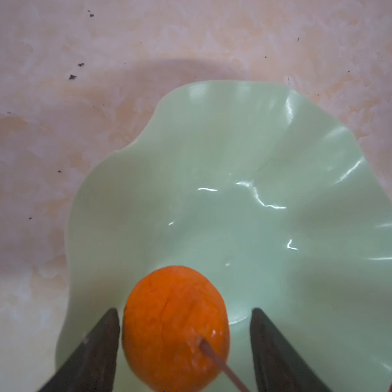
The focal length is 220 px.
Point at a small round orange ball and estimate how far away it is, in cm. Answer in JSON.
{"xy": [174, 326], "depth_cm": 8.2}
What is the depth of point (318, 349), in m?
0.17
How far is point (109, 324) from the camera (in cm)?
8.3
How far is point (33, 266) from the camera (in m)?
0.15
